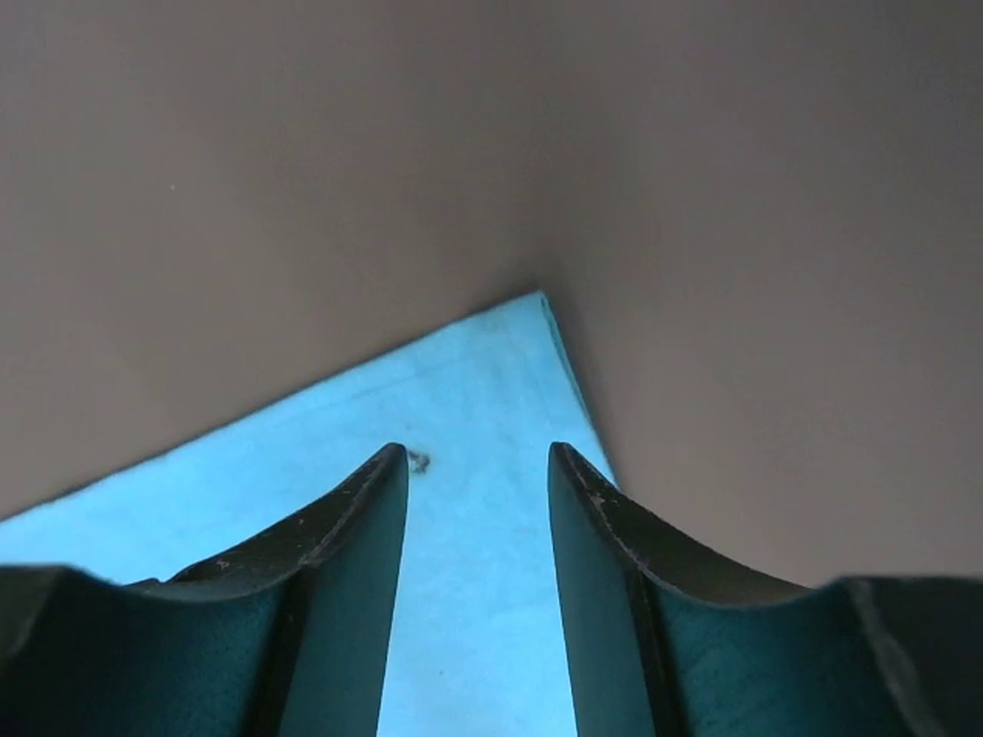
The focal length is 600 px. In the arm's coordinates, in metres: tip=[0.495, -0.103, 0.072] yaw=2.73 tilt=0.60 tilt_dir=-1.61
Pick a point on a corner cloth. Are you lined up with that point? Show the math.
Corner cloth: at (475, 392)
Where the gripper would land if lowered vertically: (518, 385)
Error right in the image ≈ -0.015 m
Error up in the image ≈ -0.004 m
Image right, in the arm's axes = (cos(yaw), sin(yaw)) = (cos(2.73), sin(2.73)) = (-0.916, 0.400)
Image up, in the arm's axes = (-sin(yaw), cos(yaw)) = (-0.400, -0.916)
Move = error right × image right + error up × image up = -0.015 × (-0.916, 0.400) + (-0.004) × (-0.400, -0.916) = (0.015, -0.002) m
Goal = tip + move = (0.495, -0.103) + (0.015, -0.002) = (0.510, -0.105) m
Length of the move = √(0.015² + (-0.002)²) = 0.015 m
Lined up (within 0.02 m)? 0.015 < 0.02, so yes
